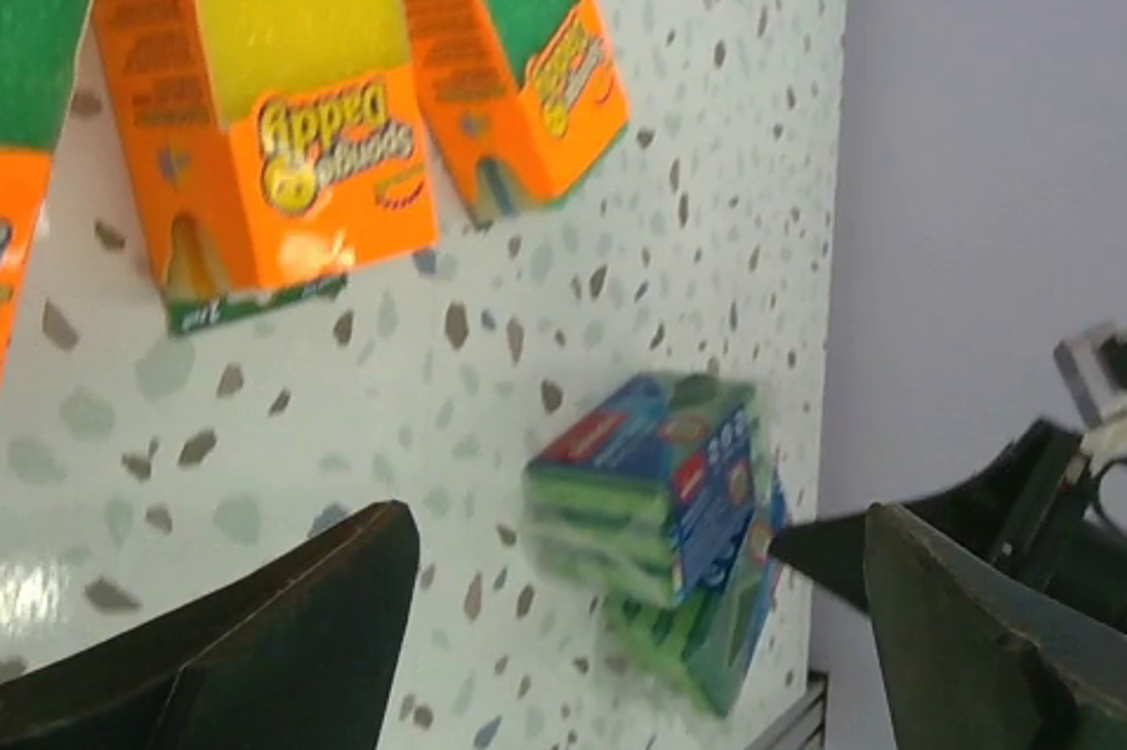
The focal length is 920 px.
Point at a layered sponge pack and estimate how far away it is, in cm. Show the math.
Pixel: (251, 10)
Opposite edges: (110, 80), (404, 26)
Apparent span = √((404 − 110)² + (80 − 26)²) = 299 px
Real span ≈ 8.1 cm
Distance = focal length × real span / apparent span = 920 × 8.1 / 299 = 24.9 cm
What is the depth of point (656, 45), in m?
0.516
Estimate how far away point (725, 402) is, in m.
0.471
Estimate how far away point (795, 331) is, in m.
0.741
